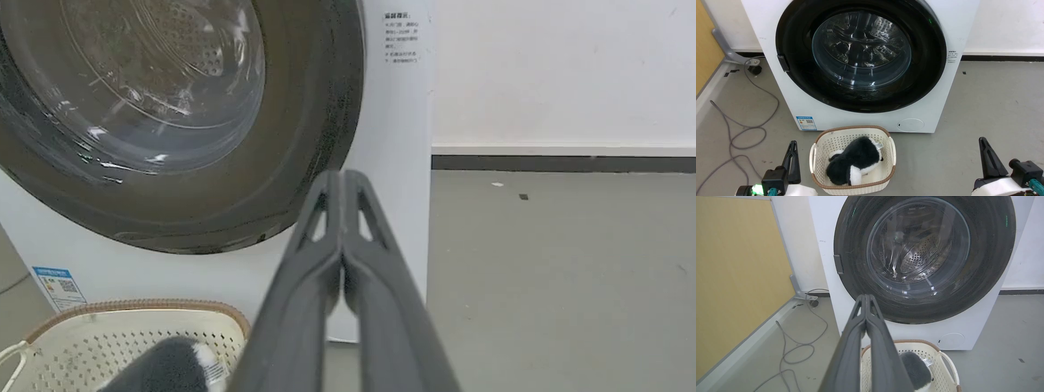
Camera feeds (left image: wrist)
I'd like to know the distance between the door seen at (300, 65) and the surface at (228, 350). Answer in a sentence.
The 3D distance between the door seen at (300, 65) and the surface at (228, 350) comes to 37.5 centimetres.
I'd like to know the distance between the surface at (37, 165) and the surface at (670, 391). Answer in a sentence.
The 3D distance between the surface at (37, 165) and the surface at (670, 391) comes to 86.0 centimetres.
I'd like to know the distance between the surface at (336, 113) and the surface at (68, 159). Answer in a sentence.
The 3D distance between the surface at (336, 113) and the surface at (68, 159) comes to 34.3 centimetres.
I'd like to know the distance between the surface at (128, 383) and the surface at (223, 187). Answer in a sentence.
The 3D distance between the surface at (128, 383) and the surface at (223, 187) comes to 26.2 centimetres.
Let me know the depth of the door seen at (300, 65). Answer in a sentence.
The door seen at (300, 65) has a depth from the camera of 37.8 centimetres.
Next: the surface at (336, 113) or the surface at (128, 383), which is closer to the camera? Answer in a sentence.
Looking at the surface at (336, 113) and the surface at (128, 383), the camera sits closer to the surface at (336, 113).
